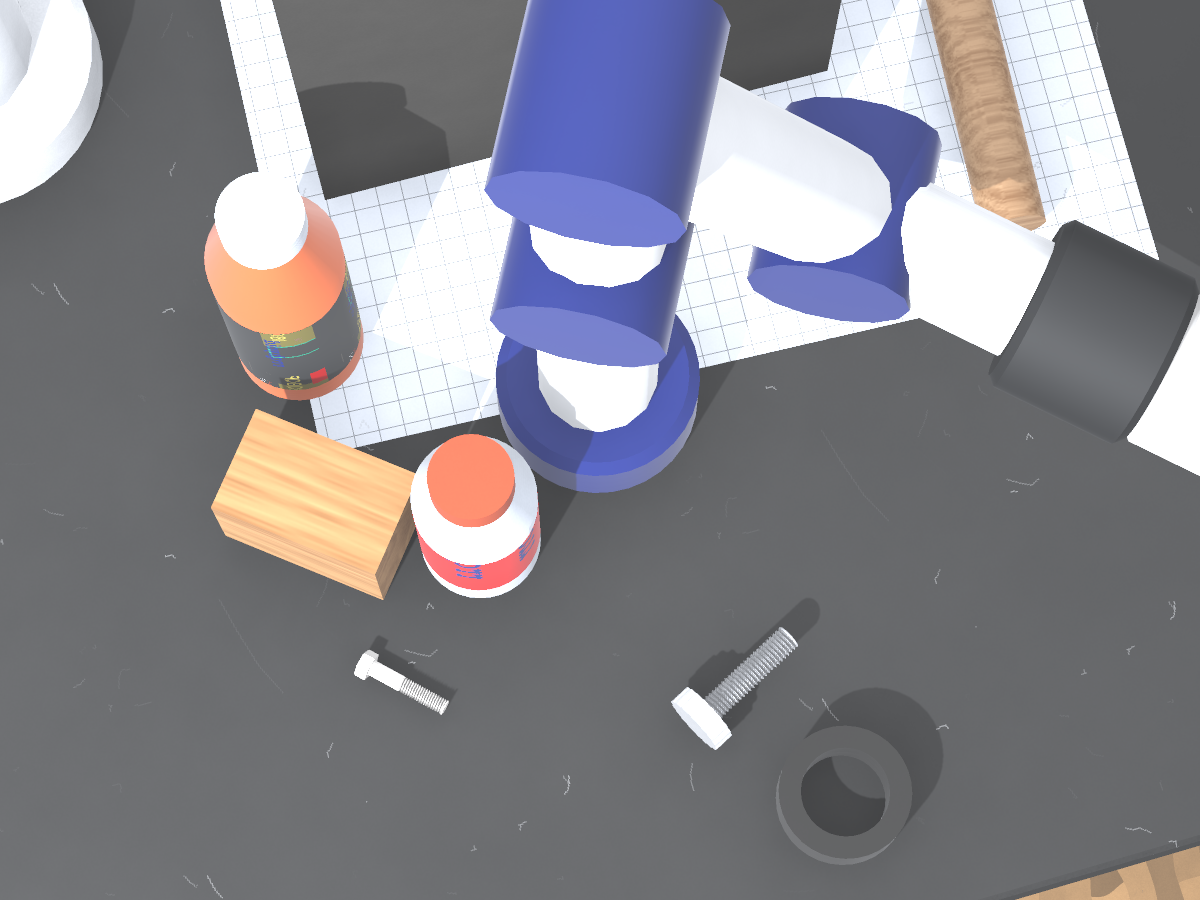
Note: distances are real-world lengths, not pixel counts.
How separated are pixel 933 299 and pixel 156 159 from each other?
318mm

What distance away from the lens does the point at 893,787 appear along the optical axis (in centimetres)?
114.2

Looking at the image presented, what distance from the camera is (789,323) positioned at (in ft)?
3.947

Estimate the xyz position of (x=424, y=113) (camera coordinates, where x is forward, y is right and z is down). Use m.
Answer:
(1.154, -0.064, -0.122)

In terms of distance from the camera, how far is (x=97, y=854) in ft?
3.788

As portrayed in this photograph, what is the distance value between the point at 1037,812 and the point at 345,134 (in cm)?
35.2

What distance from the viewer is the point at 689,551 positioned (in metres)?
1.182

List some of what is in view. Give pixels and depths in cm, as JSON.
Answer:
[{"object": "block", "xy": [317, 504], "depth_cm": 113.8}]

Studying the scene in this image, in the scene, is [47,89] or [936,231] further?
[47,89]

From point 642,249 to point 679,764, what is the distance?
27.2 centimetres

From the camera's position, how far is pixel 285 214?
1056 mm

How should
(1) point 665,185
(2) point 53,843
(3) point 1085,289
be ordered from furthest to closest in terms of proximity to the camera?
(2) point 53,843
(3) point 1085,289
(1) point 665,185

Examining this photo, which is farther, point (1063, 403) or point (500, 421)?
point (500, 421)

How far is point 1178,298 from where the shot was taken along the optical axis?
3.538 ft

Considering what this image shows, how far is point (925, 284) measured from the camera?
1088 millimetres

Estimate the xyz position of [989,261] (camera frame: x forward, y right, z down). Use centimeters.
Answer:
(108.4, 13.3, -6.4)

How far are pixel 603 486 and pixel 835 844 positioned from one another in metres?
0.157

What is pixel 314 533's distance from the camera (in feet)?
3.726
